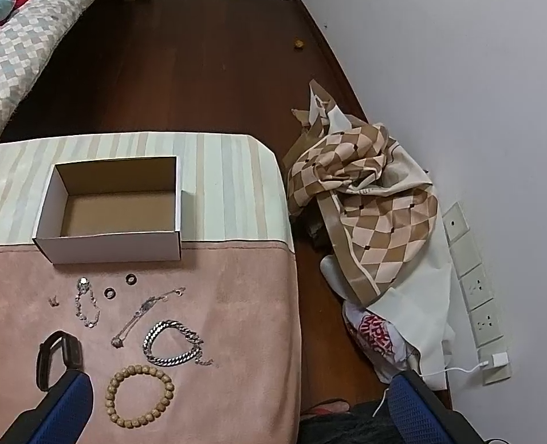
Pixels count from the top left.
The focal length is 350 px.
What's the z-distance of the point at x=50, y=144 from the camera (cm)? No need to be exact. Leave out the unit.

52

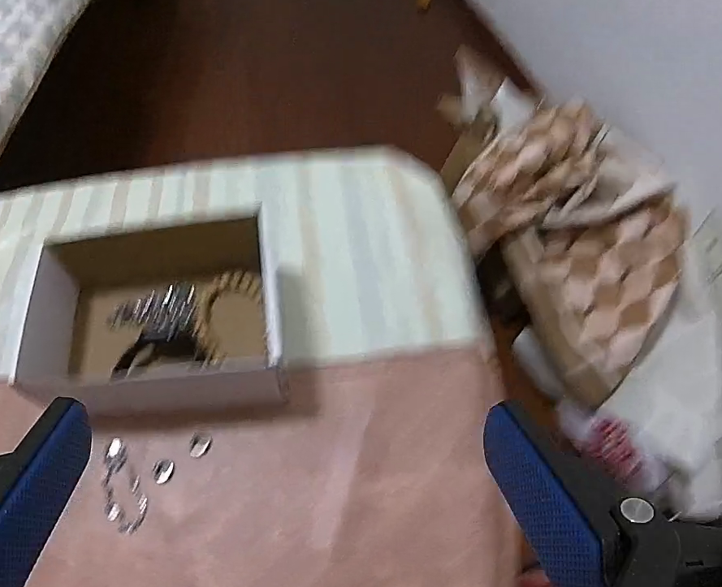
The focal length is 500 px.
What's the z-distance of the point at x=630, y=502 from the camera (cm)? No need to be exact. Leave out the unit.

8

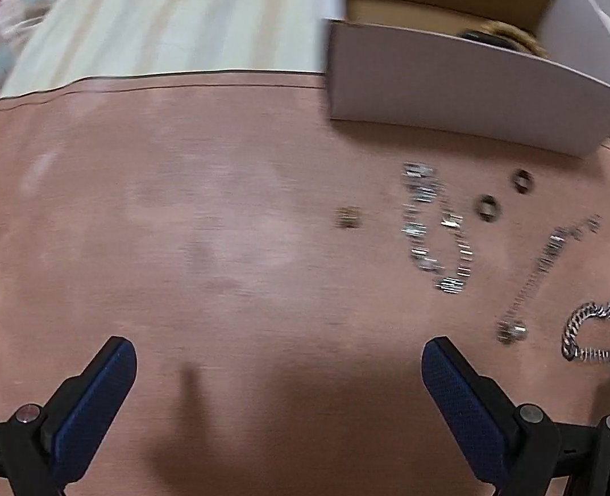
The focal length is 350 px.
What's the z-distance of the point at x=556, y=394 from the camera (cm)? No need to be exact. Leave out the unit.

14

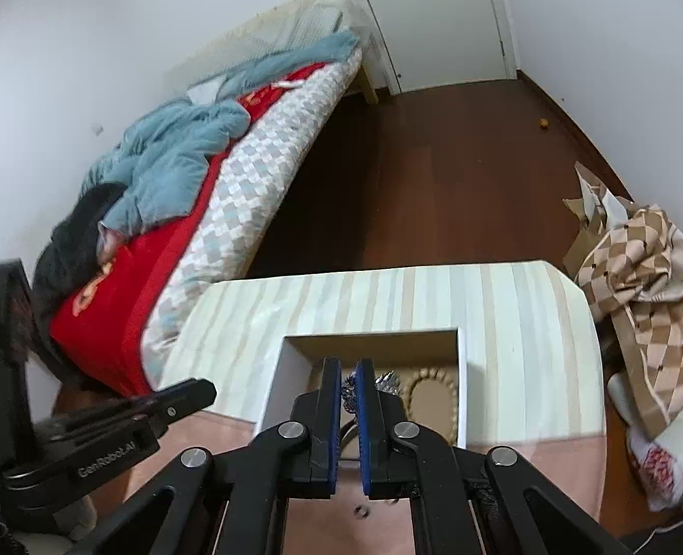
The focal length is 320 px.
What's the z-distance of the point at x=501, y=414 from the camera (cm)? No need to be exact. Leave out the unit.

25

